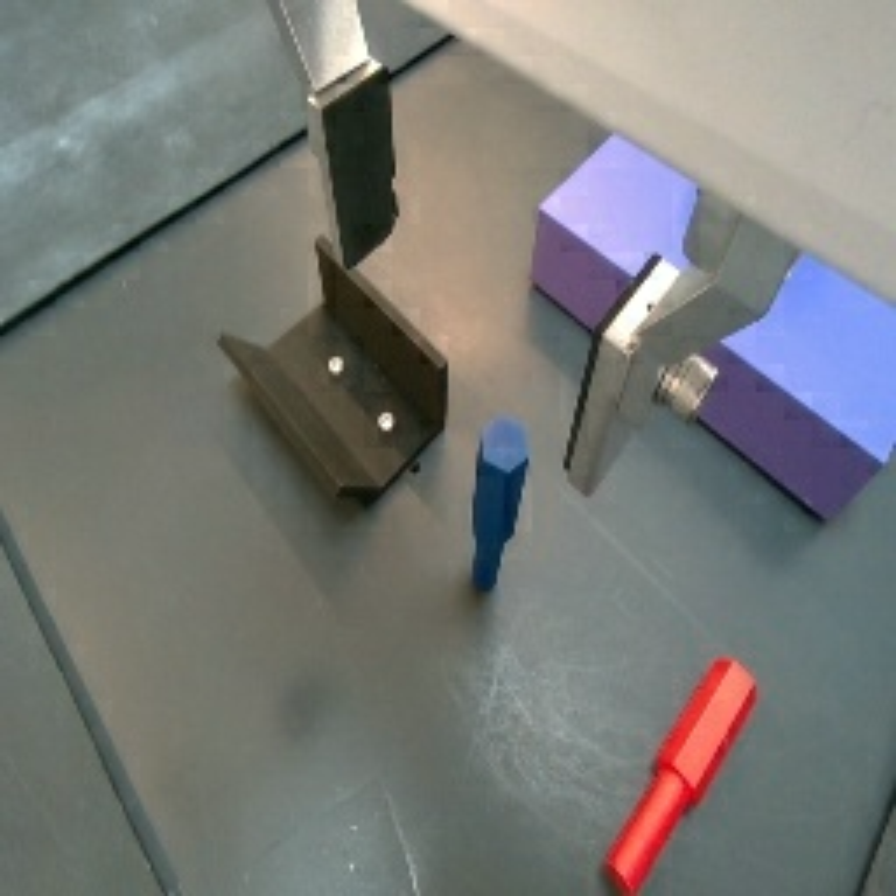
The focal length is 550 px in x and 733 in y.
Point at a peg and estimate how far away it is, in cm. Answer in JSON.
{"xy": [498, 505], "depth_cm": 24.6}
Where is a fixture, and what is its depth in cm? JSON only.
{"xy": [344, 386], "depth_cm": 36.6}
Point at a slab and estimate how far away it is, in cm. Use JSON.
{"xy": [820, 369], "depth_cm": 31.3}
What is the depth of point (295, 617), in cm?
30.4
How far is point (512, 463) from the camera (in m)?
0.229
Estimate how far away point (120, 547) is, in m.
0.321
